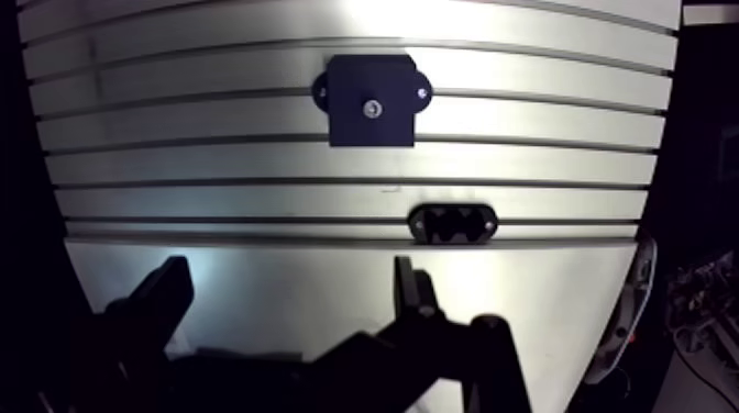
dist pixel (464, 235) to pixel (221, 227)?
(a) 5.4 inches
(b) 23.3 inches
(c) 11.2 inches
c
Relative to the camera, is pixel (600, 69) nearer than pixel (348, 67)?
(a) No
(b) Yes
a
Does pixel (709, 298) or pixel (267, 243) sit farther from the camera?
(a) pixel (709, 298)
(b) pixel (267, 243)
a
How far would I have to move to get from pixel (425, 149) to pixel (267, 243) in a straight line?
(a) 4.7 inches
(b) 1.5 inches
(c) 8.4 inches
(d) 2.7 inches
c
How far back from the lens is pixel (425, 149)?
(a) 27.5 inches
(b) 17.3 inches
b
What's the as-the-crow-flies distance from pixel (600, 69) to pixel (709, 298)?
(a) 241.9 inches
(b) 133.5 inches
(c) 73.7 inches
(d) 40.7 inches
c
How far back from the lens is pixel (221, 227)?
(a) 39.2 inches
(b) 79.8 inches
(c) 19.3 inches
c
